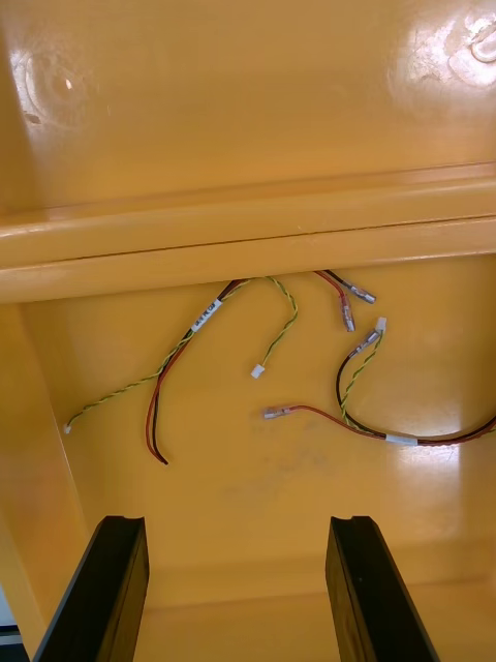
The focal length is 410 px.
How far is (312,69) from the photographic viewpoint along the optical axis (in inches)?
7.75

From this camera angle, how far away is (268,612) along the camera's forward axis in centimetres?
31.0

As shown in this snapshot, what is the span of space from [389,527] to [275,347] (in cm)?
16.9

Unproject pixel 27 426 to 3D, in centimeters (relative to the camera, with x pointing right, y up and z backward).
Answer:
(-12.0, -5.4, -22.9)

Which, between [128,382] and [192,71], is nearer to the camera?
[192,71]

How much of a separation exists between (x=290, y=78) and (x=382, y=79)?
0.05 metres

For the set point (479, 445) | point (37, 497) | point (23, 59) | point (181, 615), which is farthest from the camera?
point (181, 615)

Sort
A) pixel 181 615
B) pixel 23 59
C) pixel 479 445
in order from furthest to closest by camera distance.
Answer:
pixel 181 615 > pixel 479 445 > pixel 23 59

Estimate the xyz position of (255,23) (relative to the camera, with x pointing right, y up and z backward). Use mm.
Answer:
(8, 144, -190)

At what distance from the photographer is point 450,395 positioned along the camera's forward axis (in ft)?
0.85

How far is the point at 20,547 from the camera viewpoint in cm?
21.1

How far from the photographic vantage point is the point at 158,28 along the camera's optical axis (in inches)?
7.44

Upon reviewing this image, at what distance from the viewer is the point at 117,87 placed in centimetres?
19.7

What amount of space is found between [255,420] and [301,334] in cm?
6.4

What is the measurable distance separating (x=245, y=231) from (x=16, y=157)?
135mm

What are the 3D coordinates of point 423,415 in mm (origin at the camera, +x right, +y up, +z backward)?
(120, -55, -265)

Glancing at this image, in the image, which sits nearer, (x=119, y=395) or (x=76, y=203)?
(x=76, y=203)

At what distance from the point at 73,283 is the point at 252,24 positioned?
0.15 m

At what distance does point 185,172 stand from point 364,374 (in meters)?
0.16

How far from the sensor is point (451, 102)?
20.4 centimetres

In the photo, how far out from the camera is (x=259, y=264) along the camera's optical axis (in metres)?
0.16

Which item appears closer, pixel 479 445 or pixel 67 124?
pixel 67 124

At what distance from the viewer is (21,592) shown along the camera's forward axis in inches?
8.62
